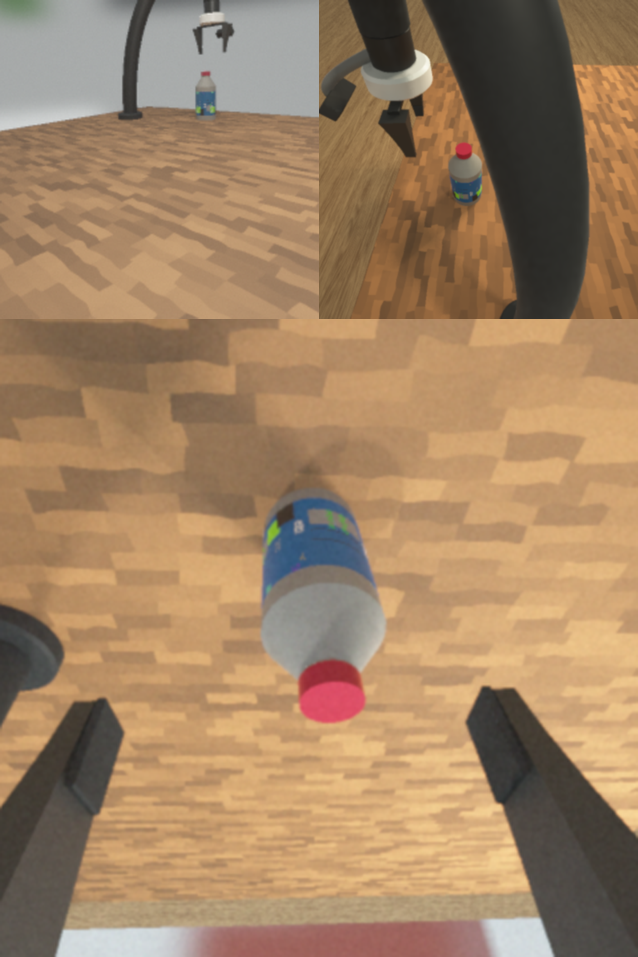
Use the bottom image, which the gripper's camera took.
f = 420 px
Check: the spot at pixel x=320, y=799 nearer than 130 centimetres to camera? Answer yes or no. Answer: Yes
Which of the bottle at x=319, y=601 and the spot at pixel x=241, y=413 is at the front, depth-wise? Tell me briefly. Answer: The bottle at x=319, y=601, by the look of it.
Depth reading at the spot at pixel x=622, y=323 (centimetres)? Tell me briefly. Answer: The spot at pixel x=622, y=323 sits about 23 centimetres away.
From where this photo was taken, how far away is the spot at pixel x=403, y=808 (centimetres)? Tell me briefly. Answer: Somewhere near 62 centimetres.
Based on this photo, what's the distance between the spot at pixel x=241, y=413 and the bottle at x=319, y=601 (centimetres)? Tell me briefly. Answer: Around 13 centimetres, point to point.
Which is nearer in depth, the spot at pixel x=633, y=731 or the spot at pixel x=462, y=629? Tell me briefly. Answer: The spot at pixel x=462, y=629 is nearer the lens.
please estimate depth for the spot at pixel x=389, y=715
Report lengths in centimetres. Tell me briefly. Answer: Its depth is about 46 centimetres.
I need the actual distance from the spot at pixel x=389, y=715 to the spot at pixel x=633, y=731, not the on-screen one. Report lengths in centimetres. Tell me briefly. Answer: About 30 centimetres apart.
